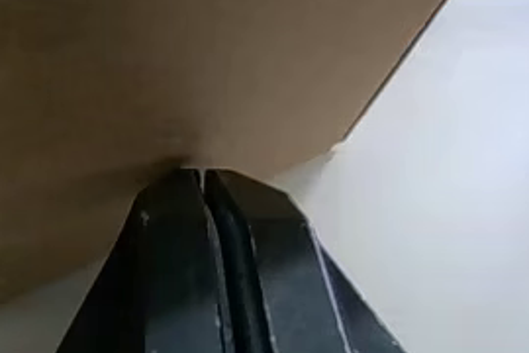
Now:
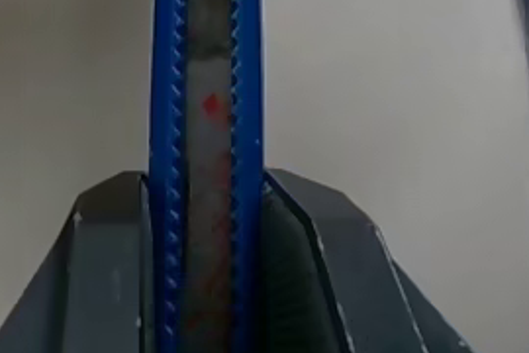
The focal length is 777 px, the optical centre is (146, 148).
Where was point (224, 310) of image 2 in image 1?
moved
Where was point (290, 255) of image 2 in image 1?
on the gripper
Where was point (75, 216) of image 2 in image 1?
on the gripper
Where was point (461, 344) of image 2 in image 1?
on the gripper
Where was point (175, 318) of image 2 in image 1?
moved
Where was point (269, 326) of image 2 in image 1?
on the gripper
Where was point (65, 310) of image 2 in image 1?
on the gripper
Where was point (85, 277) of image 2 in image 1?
on the gripper
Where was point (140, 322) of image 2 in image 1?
on the gripper
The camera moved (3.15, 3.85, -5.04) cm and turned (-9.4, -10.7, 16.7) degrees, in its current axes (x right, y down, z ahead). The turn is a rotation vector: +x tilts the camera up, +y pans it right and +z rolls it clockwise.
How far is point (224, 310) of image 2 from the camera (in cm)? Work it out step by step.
Match in image 1: it moved, so can't triangulate
Estimated depth ≈ 8.5 cm
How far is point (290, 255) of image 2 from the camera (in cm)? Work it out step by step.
Match in image 1: it moves with the camera, so can't triangulate
Estimated depth ≈ 7.8 cm
